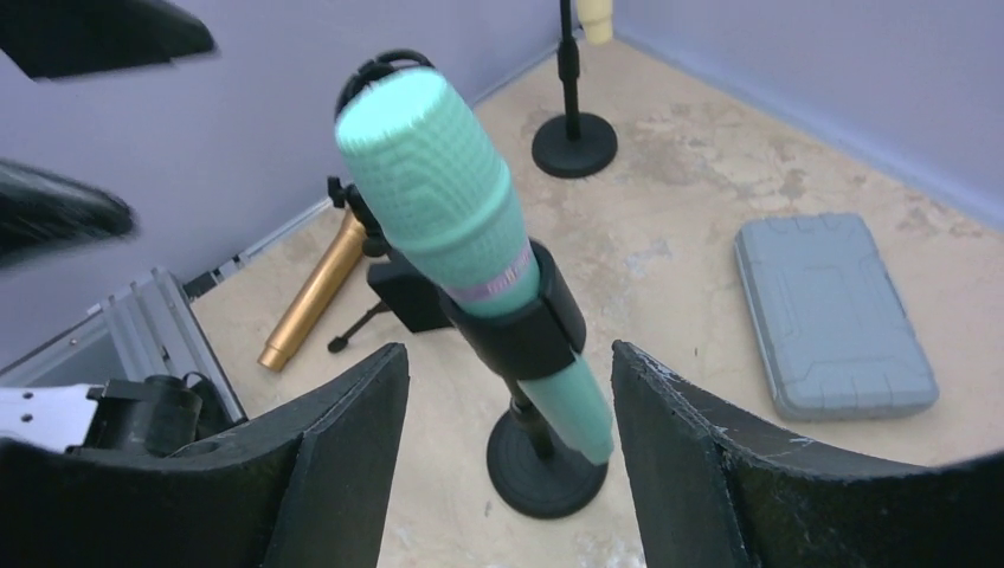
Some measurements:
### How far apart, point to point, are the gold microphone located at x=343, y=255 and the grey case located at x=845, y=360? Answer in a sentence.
From the gold microphone located at x=343, y=255 to the grey case located at x=845, y=360 it is 513 mm.

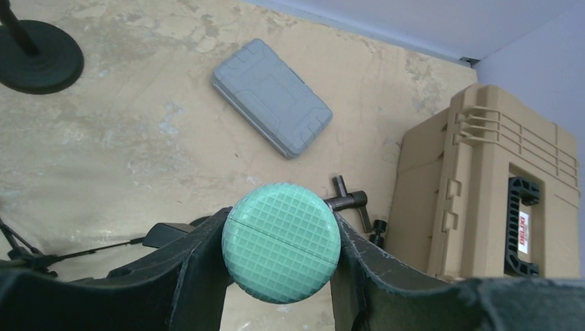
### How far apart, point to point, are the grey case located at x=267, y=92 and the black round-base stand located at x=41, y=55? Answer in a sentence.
From the grey case located at x=267, y=92 to the black round-base stand located at x=41, y=55 it is 320 mm.

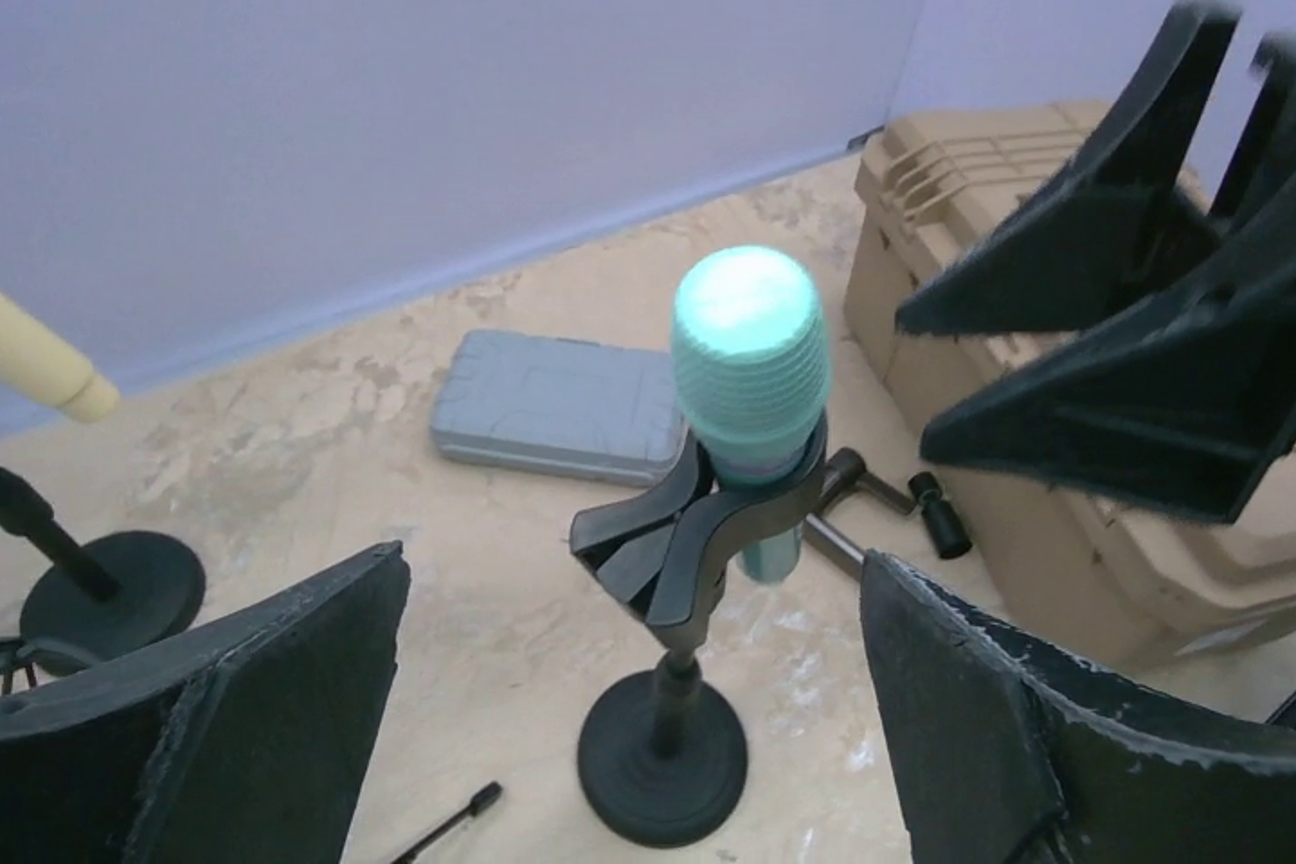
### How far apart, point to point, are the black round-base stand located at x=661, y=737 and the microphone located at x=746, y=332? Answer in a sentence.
From the black round-base stand located at x=661, y=737 to the microphone located at x=746, y=332 it is 348 mm.

